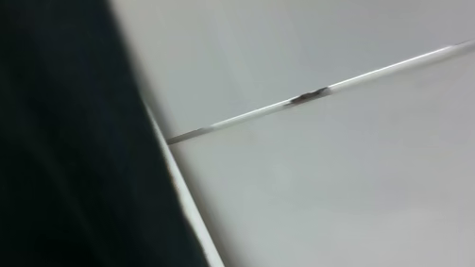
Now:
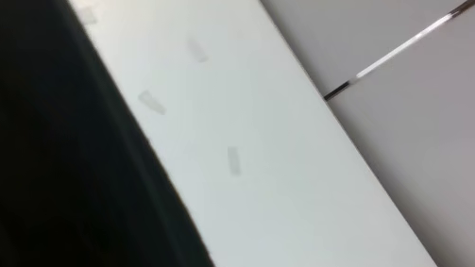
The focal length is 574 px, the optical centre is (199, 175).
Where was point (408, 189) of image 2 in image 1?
[235, 250]
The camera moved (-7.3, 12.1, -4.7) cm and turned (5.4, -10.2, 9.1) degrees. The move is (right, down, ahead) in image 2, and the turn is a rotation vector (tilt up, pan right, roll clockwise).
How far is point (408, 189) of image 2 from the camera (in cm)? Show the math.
Match in image 1: (235, 250)
Lens distortion: small
Corrected for the turn = (235, 250) rotated by (-5.4, 10.2, -9.1) degrees = (358, 294)
Parallax in y = 294 - 189 = 105 px
Pixels from centre = 294 - 175 = 119 px
Depth = (focal length * move down - pixels from centre * move ahead) / parallax = (574 * 12.1 - 119 * (-4.7)) / 105 = (6945.4 - (-559.3)) / 105 = 7504.7 / 105 = 71.5 cm
